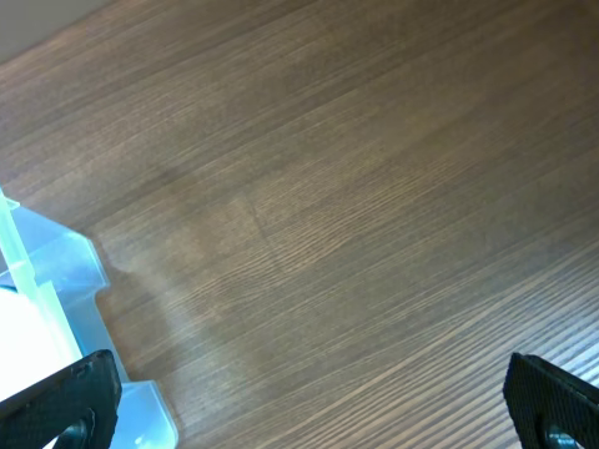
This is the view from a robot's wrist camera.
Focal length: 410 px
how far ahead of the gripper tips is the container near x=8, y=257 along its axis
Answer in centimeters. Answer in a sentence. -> The approach depth from the fingertips to the container near x=8, y=257 is about 16.5 cm.
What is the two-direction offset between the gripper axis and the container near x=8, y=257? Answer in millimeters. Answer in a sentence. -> The sideways and vertical offset from the gripper's axis to the container near x=8, y=257 is 215 mm left and 64 mm down.
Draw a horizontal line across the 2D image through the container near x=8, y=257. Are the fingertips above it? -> No.
